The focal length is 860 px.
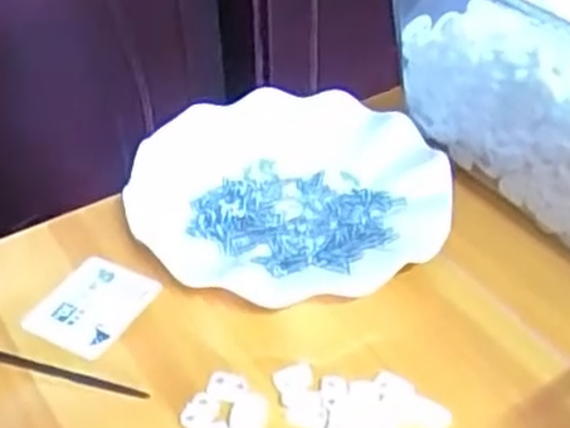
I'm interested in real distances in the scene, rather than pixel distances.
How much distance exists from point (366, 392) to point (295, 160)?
178mm

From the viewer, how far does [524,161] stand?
1.551ft

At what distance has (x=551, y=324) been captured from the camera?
0.449 m

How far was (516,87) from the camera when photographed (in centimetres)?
44.6

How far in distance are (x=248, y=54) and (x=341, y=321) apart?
0.450m

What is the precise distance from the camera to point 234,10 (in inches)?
32.30

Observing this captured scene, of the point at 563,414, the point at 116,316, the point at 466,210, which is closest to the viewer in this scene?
the point at 563,414

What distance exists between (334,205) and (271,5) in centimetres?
37.2

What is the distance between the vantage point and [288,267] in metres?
0.470

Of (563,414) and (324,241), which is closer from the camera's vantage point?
(563,414)

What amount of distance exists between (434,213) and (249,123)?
142mm

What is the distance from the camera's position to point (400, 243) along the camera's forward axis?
465mm

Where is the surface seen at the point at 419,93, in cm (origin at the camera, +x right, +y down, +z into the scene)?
(8.3, -7.4, 52.6)

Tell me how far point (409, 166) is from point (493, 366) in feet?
0.473

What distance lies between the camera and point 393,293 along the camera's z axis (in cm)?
47.5

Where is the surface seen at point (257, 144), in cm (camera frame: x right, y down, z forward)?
(-1.8, -4.4, 54.4)

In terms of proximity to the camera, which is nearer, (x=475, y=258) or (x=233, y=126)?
(x=475, y=258)

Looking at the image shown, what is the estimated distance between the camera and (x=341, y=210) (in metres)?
0.507

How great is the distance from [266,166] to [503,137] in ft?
0.487

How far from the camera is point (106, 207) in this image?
1.694ft

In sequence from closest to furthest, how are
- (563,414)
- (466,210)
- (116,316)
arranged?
(563,414) → (116,316) → (466,210)

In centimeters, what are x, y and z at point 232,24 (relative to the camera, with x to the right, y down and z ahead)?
(-5.1, -18.4, 83.1)

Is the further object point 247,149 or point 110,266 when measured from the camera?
point 247,149
